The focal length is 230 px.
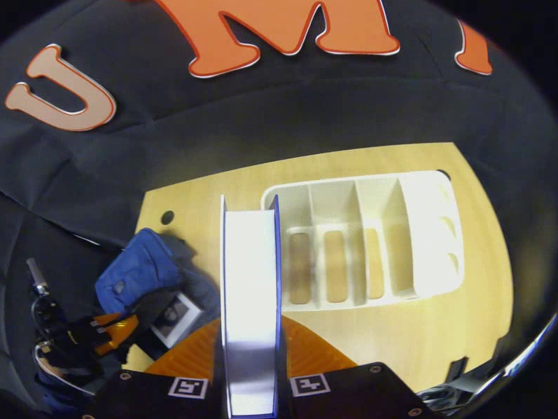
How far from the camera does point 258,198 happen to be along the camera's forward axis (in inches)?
24.10

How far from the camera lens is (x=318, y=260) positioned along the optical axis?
1.605 ft

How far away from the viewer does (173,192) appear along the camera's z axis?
70.4 centimetres

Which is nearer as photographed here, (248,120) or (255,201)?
(248,120)

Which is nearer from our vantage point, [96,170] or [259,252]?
[259,252]

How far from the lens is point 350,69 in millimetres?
316

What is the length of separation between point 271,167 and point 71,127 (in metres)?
0.575

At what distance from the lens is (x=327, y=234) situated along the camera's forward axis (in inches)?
20.12

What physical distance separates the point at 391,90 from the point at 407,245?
1.116ft

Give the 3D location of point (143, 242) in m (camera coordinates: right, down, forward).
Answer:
(-0.335, 0.092, 0.483)

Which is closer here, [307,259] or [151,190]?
[307,259]

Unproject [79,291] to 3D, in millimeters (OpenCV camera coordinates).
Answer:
(-932, 436, 680)

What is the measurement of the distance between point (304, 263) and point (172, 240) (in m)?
0.336

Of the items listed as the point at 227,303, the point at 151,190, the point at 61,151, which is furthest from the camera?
the point at 151,190

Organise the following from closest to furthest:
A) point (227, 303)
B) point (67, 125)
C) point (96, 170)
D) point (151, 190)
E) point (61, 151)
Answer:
point (227, 303) → point (67, 125) → point (61, 151) → point (96, 170) → point (151, 190)

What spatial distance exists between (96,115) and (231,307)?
0.516 m

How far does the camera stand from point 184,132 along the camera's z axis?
1.500 feet

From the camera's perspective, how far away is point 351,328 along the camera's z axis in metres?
0.397

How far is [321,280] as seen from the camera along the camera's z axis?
0.466 metres

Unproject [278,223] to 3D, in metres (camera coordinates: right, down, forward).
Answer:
(0.000, 0.009, 0.125)

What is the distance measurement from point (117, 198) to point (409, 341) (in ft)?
3.434

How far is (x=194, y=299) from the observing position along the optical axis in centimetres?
47.2

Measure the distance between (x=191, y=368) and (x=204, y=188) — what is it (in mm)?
655
